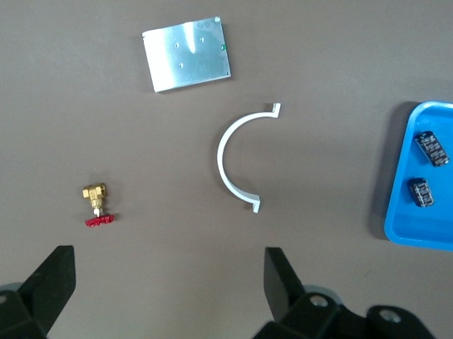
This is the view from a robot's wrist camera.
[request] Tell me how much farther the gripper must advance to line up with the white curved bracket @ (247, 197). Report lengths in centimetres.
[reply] 41 centimetres
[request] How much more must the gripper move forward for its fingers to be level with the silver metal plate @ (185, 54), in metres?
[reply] 0.38 metres
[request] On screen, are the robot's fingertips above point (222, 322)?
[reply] yes
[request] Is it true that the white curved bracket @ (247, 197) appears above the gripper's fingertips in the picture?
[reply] yes
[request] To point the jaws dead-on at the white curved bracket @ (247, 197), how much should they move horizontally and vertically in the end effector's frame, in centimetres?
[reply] right: 11 centimetres, down: 7 centimetres
